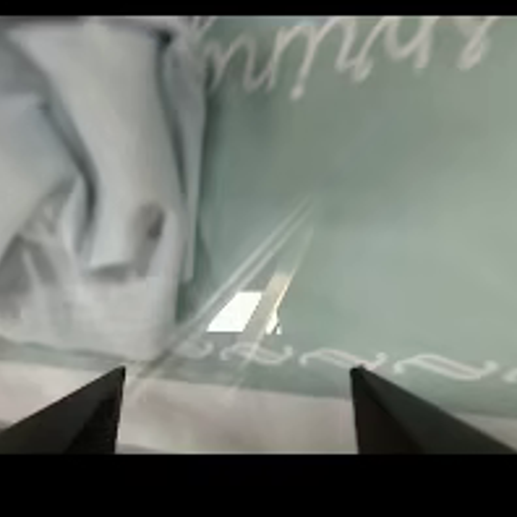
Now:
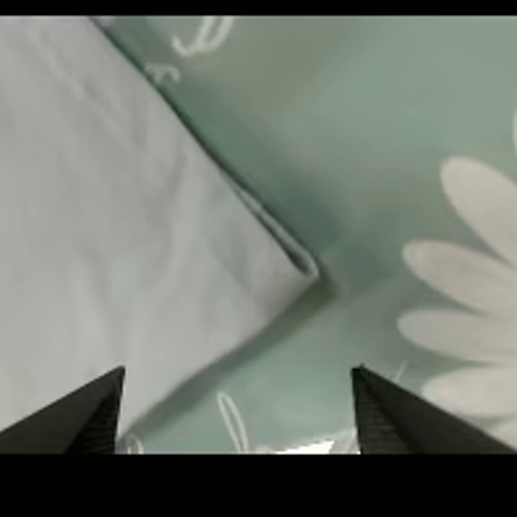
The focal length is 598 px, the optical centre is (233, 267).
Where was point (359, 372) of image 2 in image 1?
on the gripper
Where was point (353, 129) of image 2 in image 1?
out of view
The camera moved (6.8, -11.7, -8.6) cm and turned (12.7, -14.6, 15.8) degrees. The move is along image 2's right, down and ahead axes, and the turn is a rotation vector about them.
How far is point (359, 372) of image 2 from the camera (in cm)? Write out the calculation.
Match in image 1: it moves with the camera, so can't triangulate
Estimated depth: about 19.1 cm
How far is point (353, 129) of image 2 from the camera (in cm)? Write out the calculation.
Match in image 1: out of view, so can't triangulate
Estimated depth: about 15.3 cm
